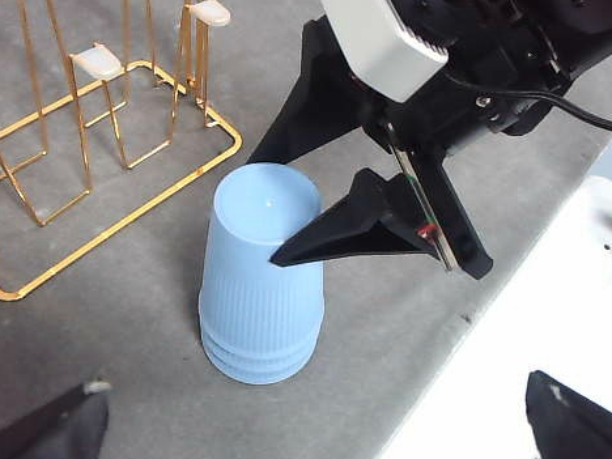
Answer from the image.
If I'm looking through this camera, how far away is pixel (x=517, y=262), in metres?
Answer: 0.513 m.
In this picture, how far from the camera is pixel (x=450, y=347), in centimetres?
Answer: 45.6 cm.
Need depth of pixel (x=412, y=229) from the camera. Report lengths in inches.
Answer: 10.6 in.
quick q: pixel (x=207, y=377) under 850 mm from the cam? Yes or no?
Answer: Yes.
